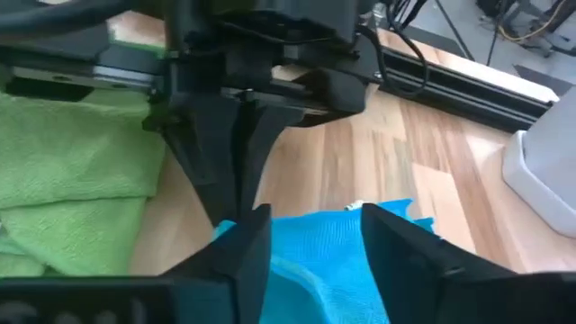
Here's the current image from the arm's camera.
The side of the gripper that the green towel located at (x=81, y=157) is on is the left.
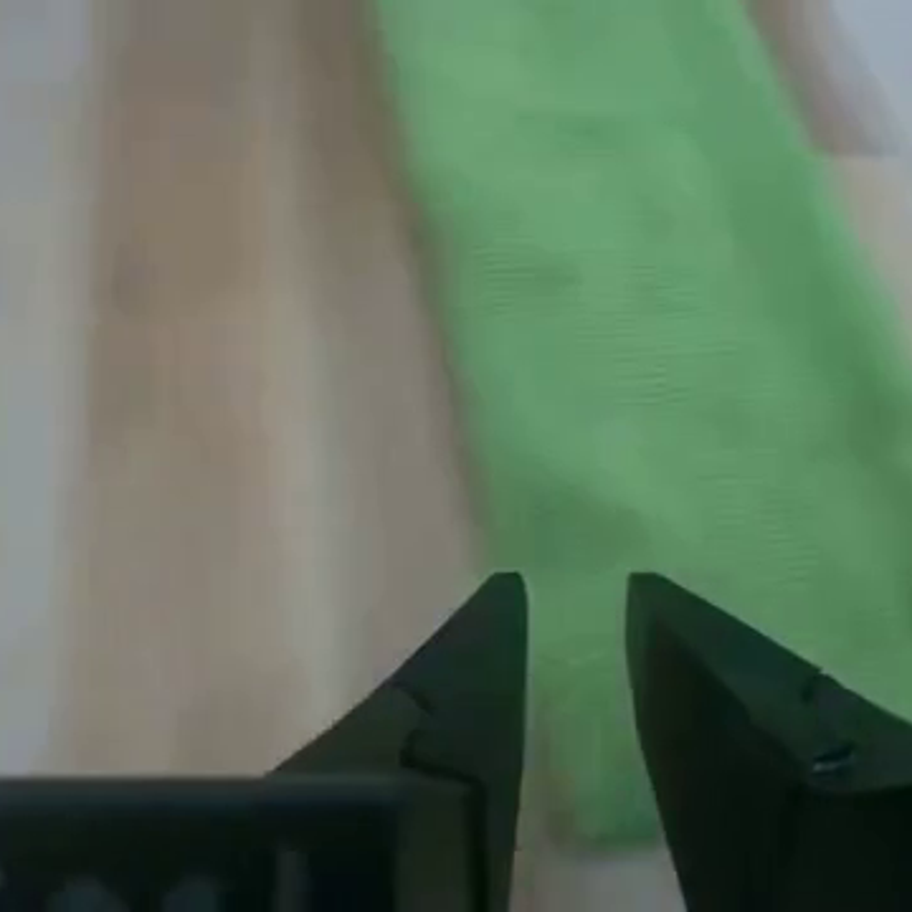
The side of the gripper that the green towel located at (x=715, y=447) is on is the right.
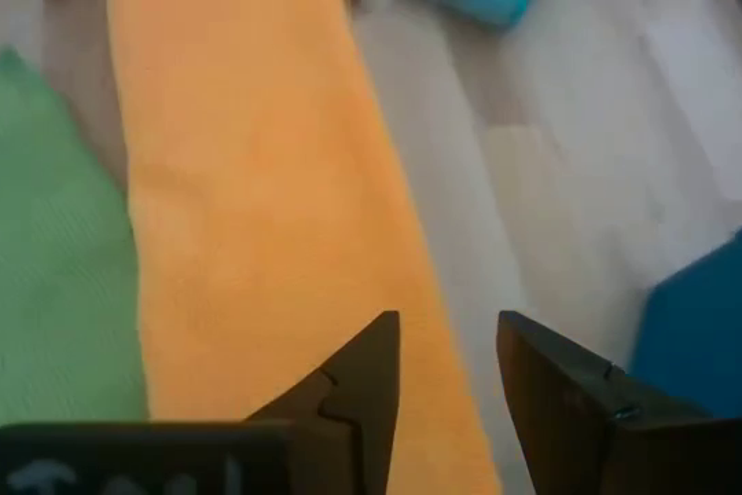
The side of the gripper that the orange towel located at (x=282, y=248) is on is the left.
